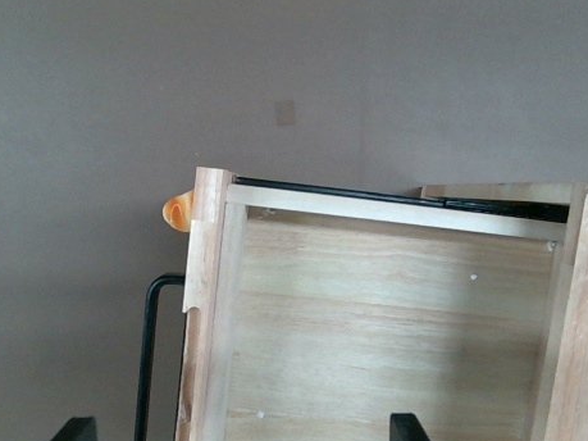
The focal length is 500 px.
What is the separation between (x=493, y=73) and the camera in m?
0.623

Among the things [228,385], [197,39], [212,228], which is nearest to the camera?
[212,228]

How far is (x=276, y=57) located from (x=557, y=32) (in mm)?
345

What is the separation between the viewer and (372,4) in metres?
0.610

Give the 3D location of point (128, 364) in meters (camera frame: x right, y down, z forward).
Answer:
(-0.211, 0.184, 0.619)

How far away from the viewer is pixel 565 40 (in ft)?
2.051

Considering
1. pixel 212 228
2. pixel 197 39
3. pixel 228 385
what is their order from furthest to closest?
pixel 197 39 > pixel 228 385 > pixel 212 228

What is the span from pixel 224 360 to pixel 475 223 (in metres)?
0.211

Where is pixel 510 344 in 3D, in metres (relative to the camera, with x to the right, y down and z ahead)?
(0.185, 0.106, 0.425)

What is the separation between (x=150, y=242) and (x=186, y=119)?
0.157 metres

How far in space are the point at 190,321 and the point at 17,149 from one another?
0.422 m

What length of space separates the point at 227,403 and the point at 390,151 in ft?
1.188

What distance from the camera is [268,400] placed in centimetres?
41.9

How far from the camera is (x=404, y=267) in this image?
418 millimetres

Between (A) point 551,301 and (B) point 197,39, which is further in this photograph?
(B) point 197,39

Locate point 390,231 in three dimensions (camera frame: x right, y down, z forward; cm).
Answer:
(7.9, 0.9, 41.4)

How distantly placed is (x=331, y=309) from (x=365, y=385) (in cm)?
7.3

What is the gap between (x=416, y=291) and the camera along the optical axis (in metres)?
0.420

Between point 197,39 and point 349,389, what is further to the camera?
point 197,39

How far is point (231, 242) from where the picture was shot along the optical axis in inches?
13.77

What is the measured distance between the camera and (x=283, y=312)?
415 millimetres

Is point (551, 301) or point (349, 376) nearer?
point (551, 301)

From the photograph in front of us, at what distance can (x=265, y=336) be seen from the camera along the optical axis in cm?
41.6
